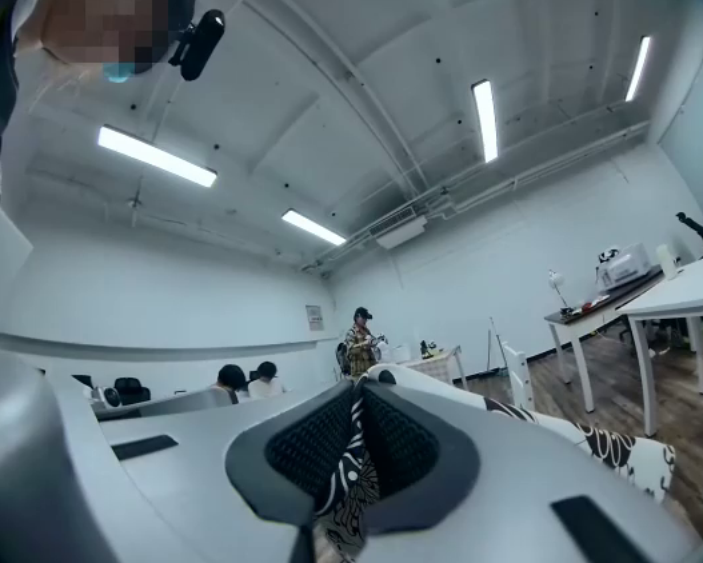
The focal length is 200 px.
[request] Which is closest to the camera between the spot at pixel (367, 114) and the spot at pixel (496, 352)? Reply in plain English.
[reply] The spot at pixel (367, 114) is closer.
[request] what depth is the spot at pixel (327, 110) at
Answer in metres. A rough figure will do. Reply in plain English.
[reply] Depth: 1.9 m.
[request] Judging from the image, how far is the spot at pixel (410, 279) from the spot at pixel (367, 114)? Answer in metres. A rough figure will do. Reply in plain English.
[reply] That's roughly 2.9 m.
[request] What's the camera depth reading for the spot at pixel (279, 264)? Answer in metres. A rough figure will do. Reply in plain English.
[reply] Somewhere near 3.9 m.
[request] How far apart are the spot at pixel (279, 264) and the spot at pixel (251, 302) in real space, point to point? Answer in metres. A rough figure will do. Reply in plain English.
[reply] Straight line: 1.0 m.
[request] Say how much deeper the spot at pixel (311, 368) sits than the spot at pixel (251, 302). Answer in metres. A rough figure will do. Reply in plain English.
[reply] Roughly 0.5 m farther from the camera.
